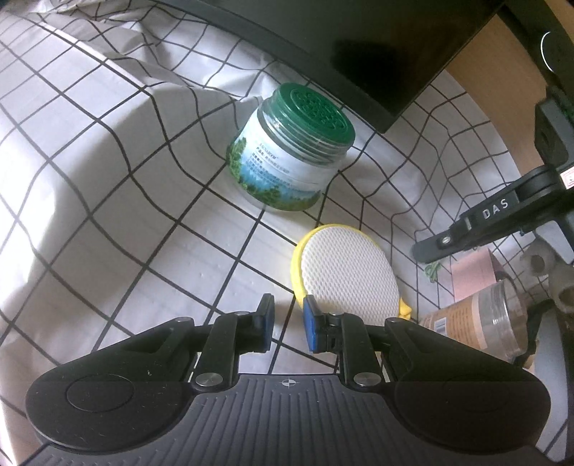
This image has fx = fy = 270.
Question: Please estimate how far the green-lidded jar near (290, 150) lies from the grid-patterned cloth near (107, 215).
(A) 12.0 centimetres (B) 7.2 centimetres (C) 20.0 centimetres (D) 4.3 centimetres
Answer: A

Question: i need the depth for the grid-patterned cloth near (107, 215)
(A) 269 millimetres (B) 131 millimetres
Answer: B

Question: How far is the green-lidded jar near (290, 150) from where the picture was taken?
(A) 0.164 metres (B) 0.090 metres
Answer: A

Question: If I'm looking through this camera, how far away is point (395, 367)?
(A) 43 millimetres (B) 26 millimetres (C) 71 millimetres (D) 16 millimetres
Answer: C

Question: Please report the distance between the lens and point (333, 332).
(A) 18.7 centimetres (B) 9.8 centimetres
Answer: B

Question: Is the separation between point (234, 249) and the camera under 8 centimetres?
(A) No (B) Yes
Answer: A

